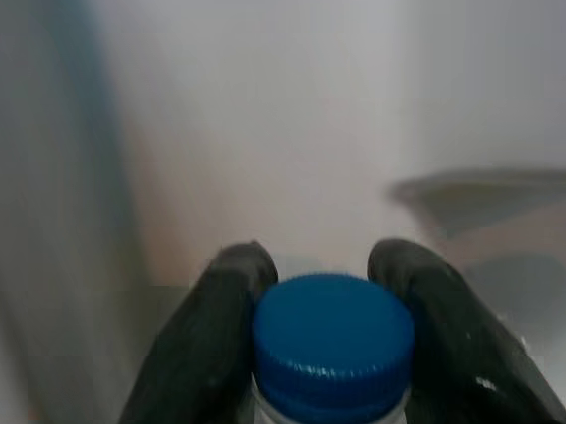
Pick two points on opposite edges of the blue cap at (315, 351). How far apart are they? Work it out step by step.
Actual size ~ 2.5 cm
Edge pixels: (255, 351), (412, 351)
Apparent size = 412 - 255 = 157 px
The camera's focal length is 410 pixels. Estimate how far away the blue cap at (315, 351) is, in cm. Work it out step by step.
Depth = focal length * actual size / apparent size = 410 * 2.5 / 157 = 6.5 cm
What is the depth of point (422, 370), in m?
0.066
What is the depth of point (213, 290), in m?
0.071
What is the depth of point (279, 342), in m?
0.065
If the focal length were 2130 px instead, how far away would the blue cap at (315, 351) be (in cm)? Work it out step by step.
Depth = focal length * actual size / apparent size = 2130 * 2.5 / 157 = 33.9 cm
